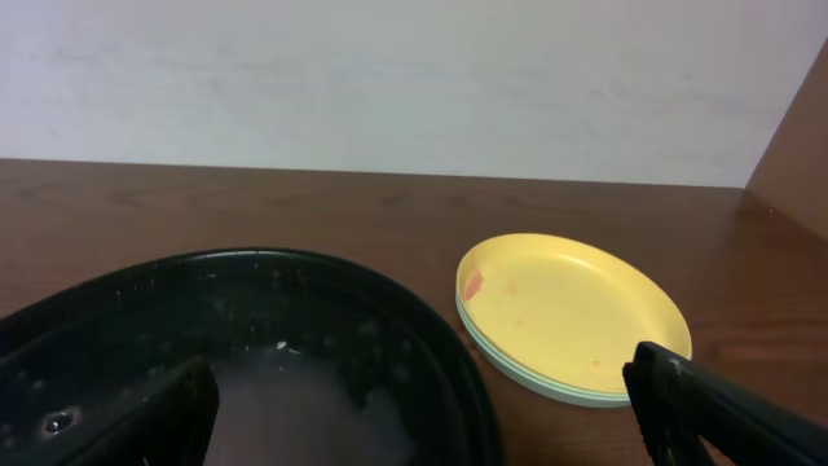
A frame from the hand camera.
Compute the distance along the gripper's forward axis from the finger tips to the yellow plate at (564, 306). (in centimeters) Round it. Approximately 24 cm.
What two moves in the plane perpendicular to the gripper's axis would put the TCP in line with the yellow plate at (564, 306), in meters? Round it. It's 0.13 m right and 0.14 m down in the gripper's frame.
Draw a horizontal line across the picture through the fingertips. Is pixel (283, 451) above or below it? Pixel (283, 451) appears below the fingertips in the picture.
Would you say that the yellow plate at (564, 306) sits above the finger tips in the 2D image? Yes.
